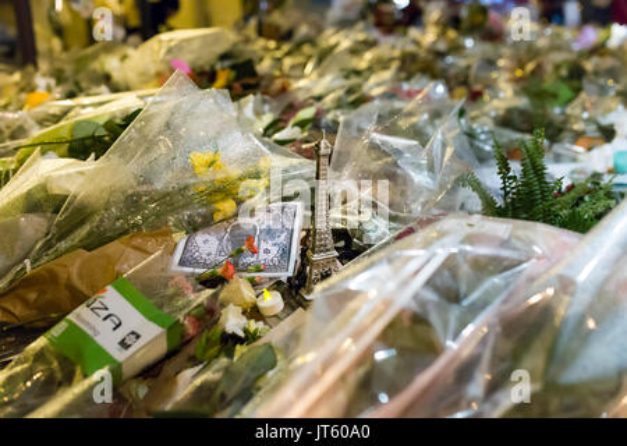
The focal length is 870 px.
> What's the z-distance of the miniature eiffel tower figurine at pixel 321,226 from the camera (m)?
0.995
> What's the z-distance of the cellophane flower wrapping at pixel 407,312 from the camera (m)?
0.809
> What's the z-distance of the green foliage sprig at pixel 542,191 from the camera (m)?
1.006
> What's the z-distance of the paper tag at pixel 116,332 from the camera (m)?
0.877
> What's the z-distance of the eiffel tower model base at pixel 319,271 from the camera (m)?
1.002
> What's the z-distance of the plastic sheeting at pixel 397,163 from the camera (m)?
1.180
